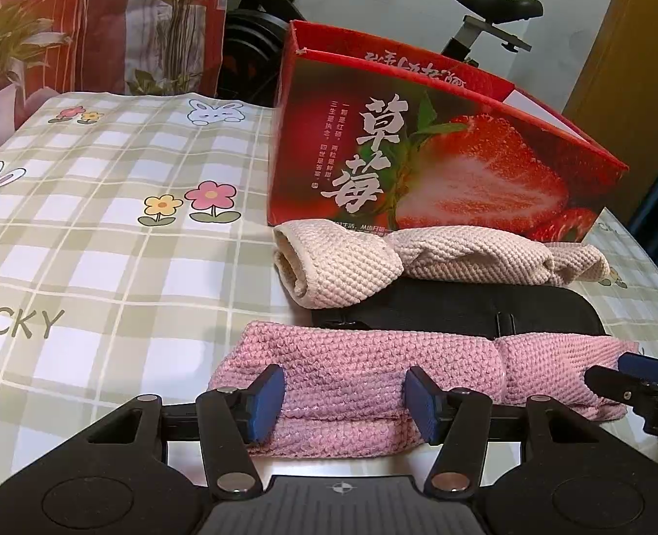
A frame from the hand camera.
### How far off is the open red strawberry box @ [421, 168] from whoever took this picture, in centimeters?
23.8 centimeters.

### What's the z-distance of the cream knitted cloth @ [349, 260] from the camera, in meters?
0.190 meters.

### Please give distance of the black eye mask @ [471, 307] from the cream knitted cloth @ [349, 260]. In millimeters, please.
86 millimeters.

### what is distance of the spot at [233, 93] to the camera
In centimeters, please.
101.0 centimeters.

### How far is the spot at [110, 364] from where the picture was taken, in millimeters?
158 millimeters.

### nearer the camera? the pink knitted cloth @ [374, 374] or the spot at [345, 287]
The pink knitted cloth @ [374, 374].

